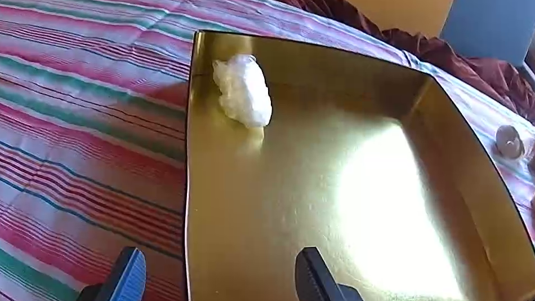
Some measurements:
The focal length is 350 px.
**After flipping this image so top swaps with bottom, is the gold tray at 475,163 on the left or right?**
right

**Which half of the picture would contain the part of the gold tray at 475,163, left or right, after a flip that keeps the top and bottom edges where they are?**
left

